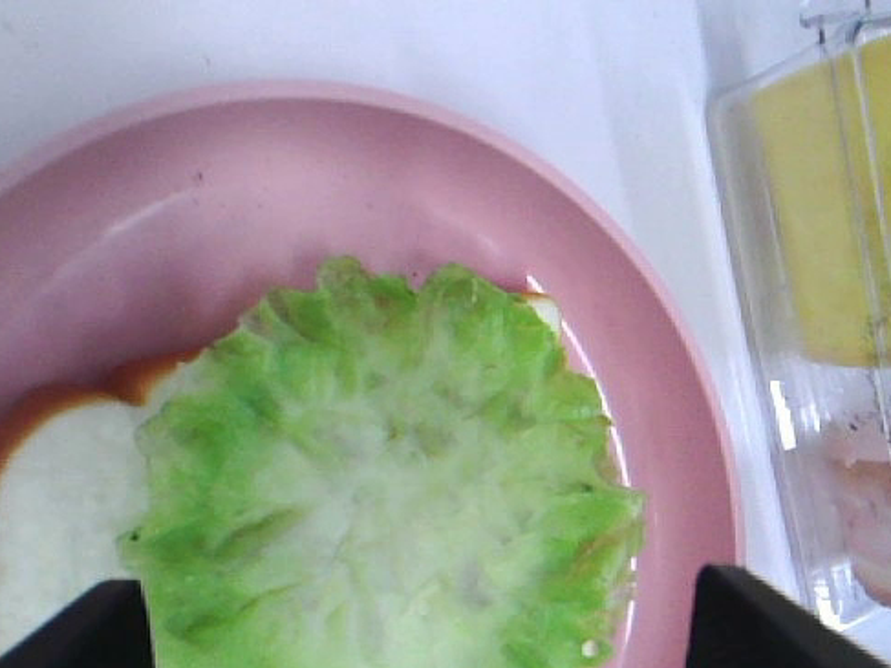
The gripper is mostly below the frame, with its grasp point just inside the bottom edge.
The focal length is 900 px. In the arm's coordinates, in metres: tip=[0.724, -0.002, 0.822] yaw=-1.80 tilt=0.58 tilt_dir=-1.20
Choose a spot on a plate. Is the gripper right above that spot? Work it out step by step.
Plate: pixel (123, 246)
Spot straight below the gripper: (256, 548)
Gap right in the image ≈ -0.020 m
Gap up in the image ≈ 0.059 m
Image right, in the arm's axes = (cos(yaw), sin(yaw)) = (cos(-1.80), sin(-1.80)) = (-0.227, -0.974)
Image up, in the arm's axes = (-sin(yaw), cos(yaw)) = (0.974, -0.227)
Move = gap right × image right + gap up × image up = -0.020 × (-0.227, -0.974) + 0.059 × (0.974, -0.227) = (0.062, 0.006) m
New position = tip + move = (0.724, -0.002) + (0.062, 0.006) = (0.786, 0.004) m
Distance to move = √(0.062² + 0.006²) = 0.062 m
Lined up (within 0.02 m)? 0.062 ≥ 0.02, so no
